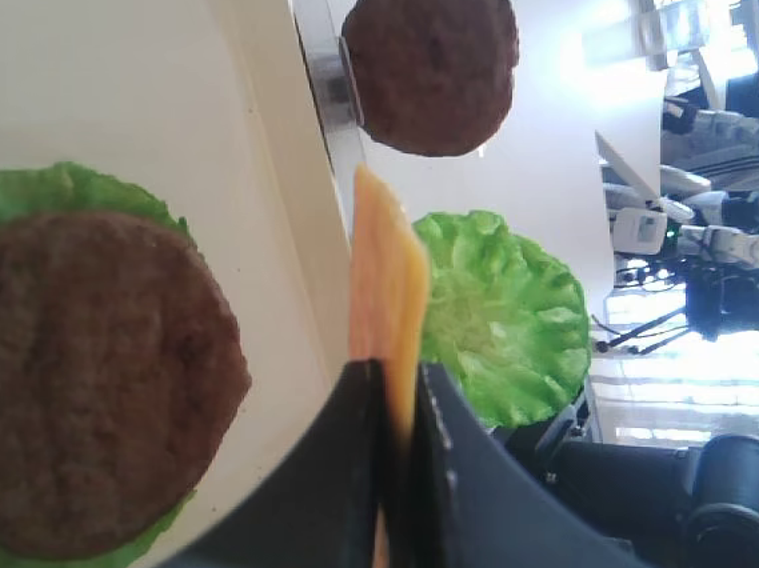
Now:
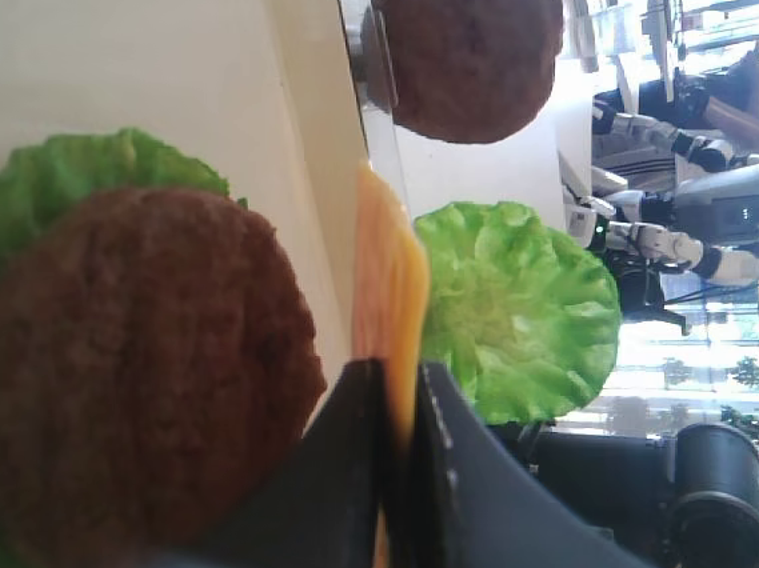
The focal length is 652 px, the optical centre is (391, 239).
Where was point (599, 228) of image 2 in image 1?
[670, 233]
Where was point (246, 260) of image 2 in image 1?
[159, 272]
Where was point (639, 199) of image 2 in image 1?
[721, 200]
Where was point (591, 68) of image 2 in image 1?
[660, 65]
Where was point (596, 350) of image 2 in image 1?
[570, 355]
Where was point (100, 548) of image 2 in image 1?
[10, 507]
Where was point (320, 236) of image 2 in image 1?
[294, 247]
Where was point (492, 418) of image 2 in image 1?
[478, 419]
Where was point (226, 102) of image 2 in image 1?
[190, 129]
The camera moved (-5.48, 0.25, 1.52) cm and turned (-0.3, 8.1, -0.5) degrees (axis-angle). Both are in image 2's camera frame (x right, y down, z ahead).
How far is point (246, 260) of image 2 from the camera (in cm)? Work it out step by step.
Match in image 1: (159, 272)
Lens distortion: small
Corrected for the turn = (159, 272) rotated by (0.3, -8.1, 0.5) degrees = (49, 268)
Shift in x = 49 − 246 = -197 px
Pixels from centre = 49 − 391 = -342 px
Depth = (focal length × move right − pixels from centre × move ahead) / shift = (652 × (-5.48) − (-342) × 1.52) / (-197) = (-3572.96 − (-519.84)) / (-197) = -3053.12 / (-197) = 15.5 cm
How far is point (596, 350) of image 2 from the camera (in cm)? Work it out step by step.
Match in image 1: (570, 355)
Lens distortion: small
Corrected for the turn = (570, 355) rotated by (0.3, -8.1, 0.5) degrees = (473, 349)
Shift in x = 473 − 596 = -123 px
Pixels from centre = 473 − 391 = 82 px
Depth = (focal length × move right − pixels from centre × move ahead) / shift = (652 × (-5.48) − 82 × 1.52) / (-123) = (-3572.96 − 124.64) / (-123) = -3697.6 / (-123) = 30.1 cm
